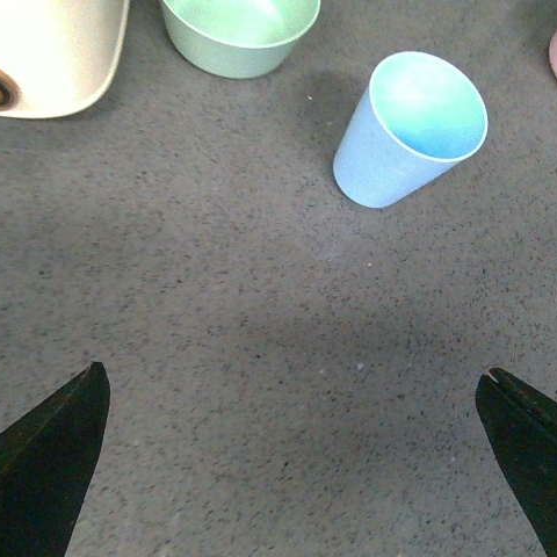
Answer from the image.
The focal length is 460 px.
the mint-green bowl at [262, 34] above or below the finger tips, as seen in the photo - above
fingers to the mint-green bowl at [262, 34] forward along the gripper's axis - 13.4 inches
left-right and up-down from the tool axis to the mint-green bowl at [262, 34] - 0.1 inches right; 2.3 inches up
